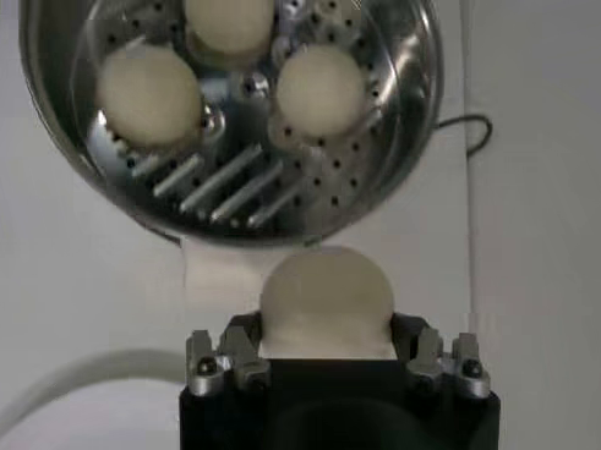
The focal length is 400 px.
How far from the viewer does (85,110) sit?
32.2cm

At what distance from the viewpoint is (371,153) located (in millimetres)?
367

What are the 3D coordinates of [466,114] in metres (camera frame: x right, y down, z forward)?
(0.236, -0.157, 0.562)

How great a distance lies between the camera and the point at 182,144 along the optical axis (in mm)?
336

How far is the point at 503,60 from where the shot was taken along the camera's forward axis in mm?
500

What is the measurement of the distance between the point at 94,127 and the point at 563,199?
435 mm

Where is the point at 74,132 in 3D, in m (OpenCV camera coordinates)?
(-0.171, -0.070, 0.303)

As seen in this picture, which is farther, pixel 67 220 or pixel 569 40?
pixel 67 220

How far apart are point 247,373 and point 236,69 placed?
0.936 feet

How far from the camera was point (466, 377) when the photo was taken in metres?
0.148

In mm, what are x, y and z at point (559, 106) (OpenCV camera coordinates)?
(267, -121, 405)

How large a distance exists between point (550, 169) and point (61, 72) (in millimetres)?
458

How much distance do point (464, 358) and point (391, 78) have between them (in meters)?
0.288

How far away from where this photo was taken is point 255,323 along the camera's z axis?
0.220 m

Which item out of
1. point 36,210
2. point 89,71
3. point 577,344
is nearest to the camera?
point 89,71

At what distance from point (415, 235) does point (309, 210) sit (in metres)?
0.221

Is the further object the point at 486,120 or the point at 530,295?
the point at 486,120

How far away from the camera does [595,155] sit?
36.0cm

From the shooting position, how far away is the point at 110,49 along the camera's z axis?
1.106 feet

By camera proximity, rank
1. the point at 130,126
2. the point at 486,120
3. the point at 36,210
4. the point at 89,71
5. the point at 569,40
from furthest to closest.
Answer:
the point at 486,120, the point at 36,210, the point at 569,40, the point at 89,71, the point at 130,126

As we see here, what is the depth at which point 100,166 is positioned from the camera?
0.319 m

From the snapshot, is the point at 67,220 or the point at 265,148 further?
the point at 67,220

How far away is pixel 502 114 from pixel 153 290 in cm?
47.2
